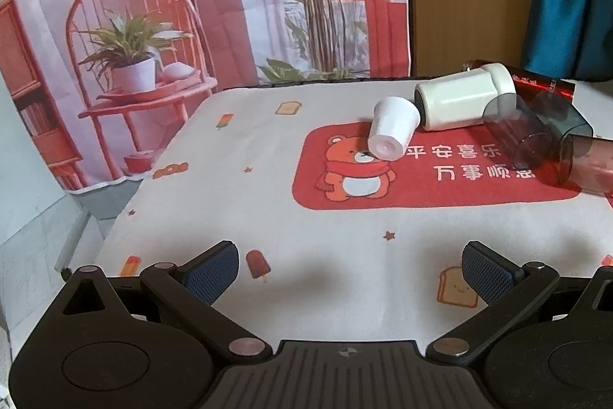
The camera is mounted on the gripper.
The small white cup at pixel (396,120) is roughly 5.3 centimetres across.
The real-world distance between the white cloth at pixel (342,280) and the small white cup at pixel (396,120) is approximately 20.7 centimetres.
Out of the white cloth at pixel (342,280) and the small white cup at pixel (396,120), closest to the camera is the white cloth.
